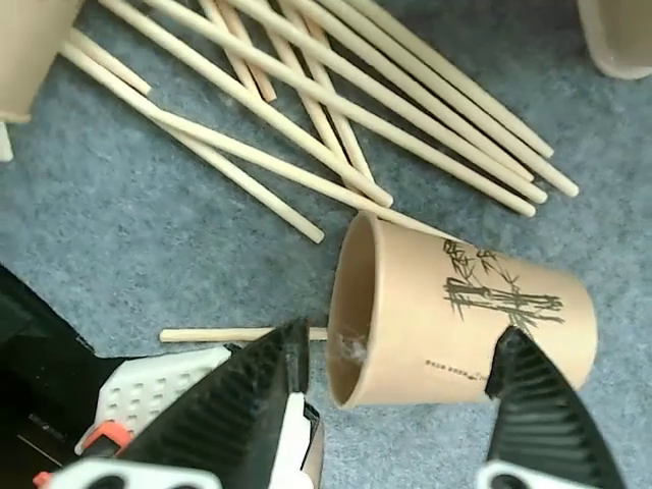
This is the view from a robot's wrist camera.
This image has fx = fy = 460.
Estimate, in the real 3D scene, the distance from pixel (268,372) to pixel (532,292). Don't use digits.
ten centimetres
Would you say pixel (219,87) lies more than 40 centimetres from where the camera is?
no
Can you tell how far pixel (532,292) is from the camera? Don't use digits.
sixteen centimetres
Is pixel (162,467) or pixel (286,315) the nearer one?
pixel (162,467)
So is pixel (18,332) further from the camera than 12 centimetres, would you say?
yes
Let me know the depth of pixel (381,369). Don't use digits.
fifteen centimetres
depth of pixel (268,372)
Don't use digits.
eleven centimetres
Could you tell me how far apart pixel (286,315) and pixel (381,369) really are? Don't use digits.
eight centimetres
